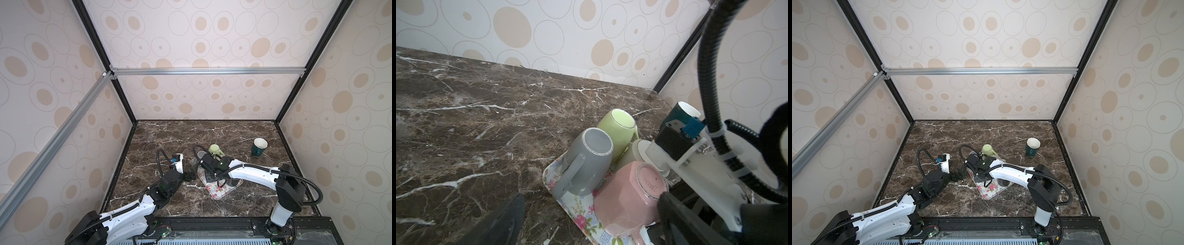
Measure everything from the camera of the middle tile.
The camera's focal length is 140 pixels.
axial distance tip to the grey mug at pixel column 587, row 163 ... 9 cm
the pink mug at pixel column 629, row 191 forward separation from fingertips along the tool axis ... 6 cm
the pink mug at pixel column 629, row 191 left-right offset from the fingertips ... right 5 cm
